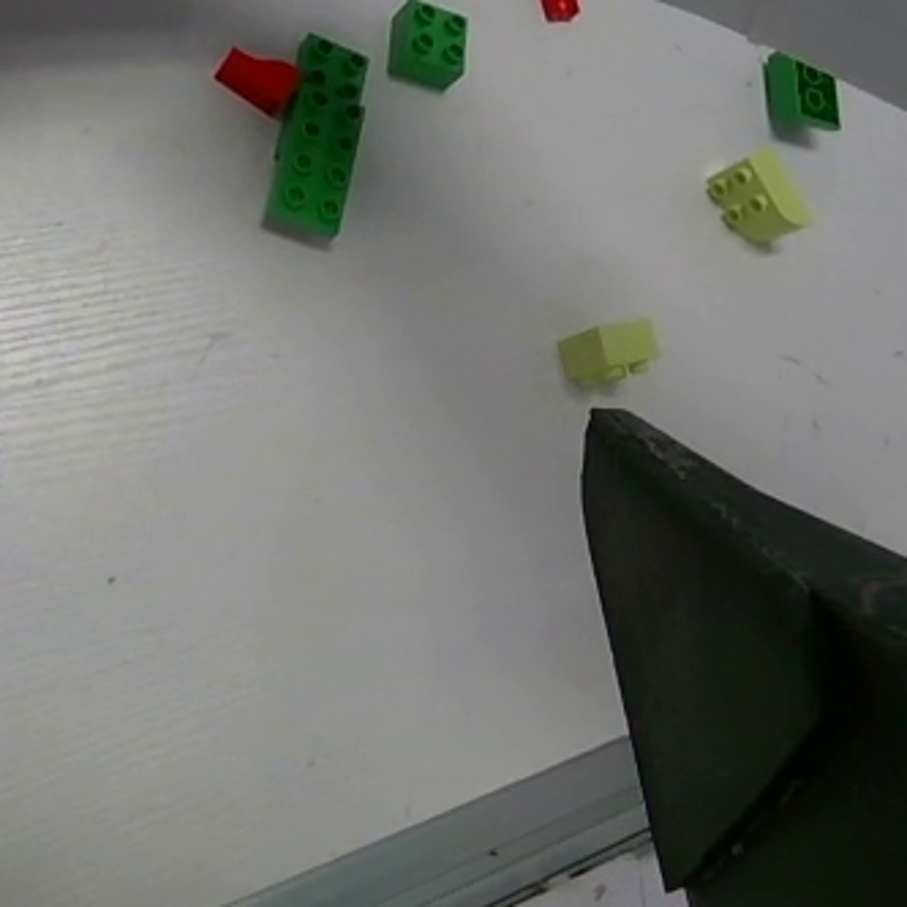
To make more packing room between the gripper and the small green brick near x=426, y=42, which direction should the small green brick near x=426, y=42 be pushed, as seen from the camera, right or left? right
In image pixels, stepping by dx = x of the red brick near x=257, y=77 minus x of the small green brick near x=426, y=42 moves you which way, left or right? left
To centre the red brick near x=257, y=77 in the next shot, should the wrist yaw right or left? left
